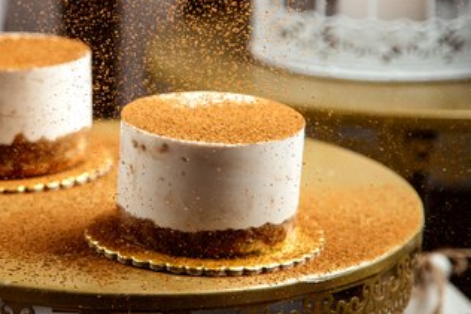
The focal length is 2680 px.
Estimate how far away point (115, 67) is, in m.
1.240
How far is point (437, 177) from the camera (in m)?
1.361
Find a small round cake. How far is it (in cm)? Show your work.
Pixel: (209, 173)
Edge pixels: (118, 174), (301, 170)
Apparent size = √((301 − 118)² + (174 − 170)²) = 183 px
Actual size ≈ 8.1 cm
Depth = focal length × actual size ÷ apparent size = 2680 × 8.1 ÷ 183 = 118.6 cm
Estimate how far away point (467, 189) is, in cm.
137.3
